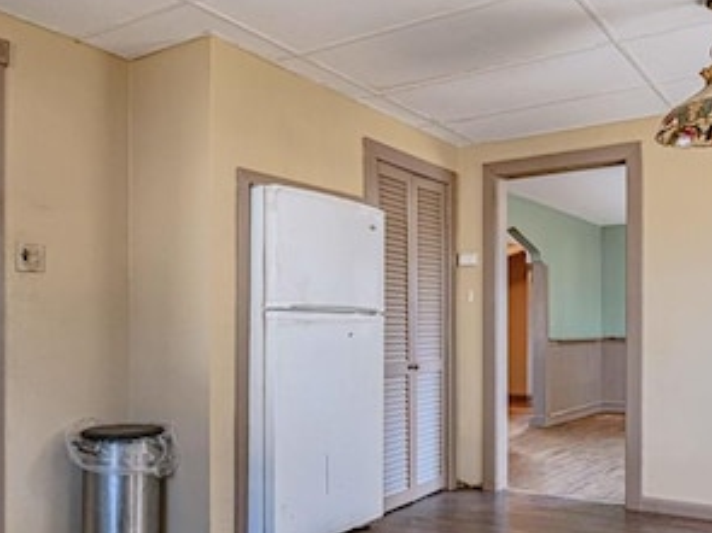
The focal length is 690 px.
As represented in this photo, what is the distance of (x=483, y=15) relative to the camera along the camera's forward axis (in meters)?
3.06

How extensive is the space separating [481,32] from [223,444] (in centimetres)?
221

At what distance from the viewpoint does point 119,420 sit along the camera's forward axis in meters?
3.44

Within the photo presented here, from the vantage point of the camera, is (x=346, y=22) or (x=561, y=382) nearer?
(x=346, y=22)

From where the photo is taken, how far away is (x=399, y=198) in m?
4.56

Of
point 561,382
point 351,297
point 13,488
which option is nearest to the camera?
point 13,488

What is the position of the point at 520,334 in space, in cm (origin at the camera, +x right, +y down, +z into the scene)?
(272, 113, 1117)

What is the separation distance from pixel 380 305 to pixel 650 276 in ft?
5.67

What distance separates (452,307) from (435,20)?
2309mm

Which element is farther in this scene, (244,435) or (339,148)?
(339,148)

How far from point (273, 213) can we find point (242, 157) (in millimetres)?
307

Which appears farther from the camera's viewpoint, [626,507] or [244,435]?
[626,507]

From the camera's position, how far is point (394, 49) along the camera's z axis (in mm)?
3447

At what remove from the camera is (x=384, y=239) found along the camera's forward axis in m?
4.25

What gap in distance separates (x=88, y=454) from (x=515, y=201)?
5.76 metres

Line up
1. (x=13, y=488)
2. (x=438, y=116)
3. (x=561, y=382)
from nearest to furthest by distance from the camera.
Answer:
1. (x=13, y=488)
2. (x=438, y=116)
3. (x=561, y=382)

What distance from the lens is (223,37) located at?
3385 millimetres

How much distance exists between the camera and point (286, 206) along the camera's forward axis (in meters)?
3.43

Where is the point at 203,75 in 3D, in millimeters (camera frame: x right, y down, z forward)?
(-675, -846, 3362)

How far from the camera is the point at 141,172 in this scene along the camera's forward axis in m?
3.56

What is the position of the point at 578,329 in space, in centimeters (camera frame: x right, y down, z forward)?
(294, 84, 889)

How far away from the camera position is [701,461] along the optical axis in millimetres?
3928

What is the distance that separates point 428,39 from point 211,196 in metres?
1.23
